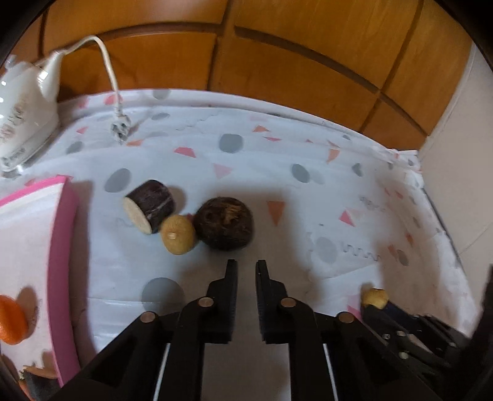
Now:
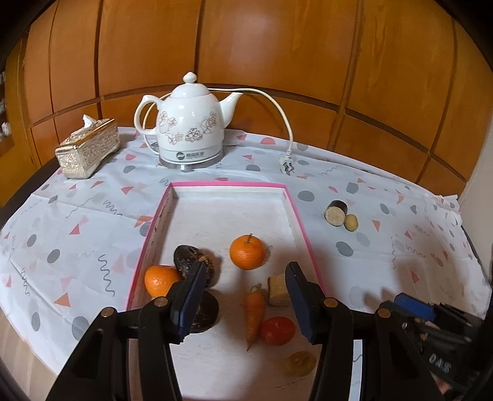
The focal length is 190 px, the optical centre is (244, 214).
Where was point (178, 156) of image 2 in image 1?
[4, 162]
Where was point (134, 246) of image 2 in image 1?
out of view
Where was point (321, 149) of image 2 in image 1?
[195, 91]
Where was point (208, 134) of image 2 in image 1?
[21, 125]
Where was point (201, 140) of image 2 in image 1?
[14, 136]
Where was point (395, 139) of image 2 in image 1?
[324, 69]
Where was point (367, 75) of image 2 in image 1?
out of view
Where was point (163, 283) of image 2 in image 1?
out of view
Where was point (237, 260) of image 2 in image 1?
out of view
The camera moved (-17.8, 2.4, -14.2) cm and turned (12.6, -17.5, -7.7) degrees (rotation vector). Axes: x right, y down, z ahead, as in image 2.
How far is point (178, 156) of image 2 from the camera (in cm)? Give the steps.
In image 1: (4, 162)
Lens distortion: too large to triangulate
Depth ~ 35.4 cm
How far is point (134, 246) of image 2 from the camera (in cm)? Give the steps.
In image 1: out of view, so can't triangulate
Depth ~ 22.2 cm
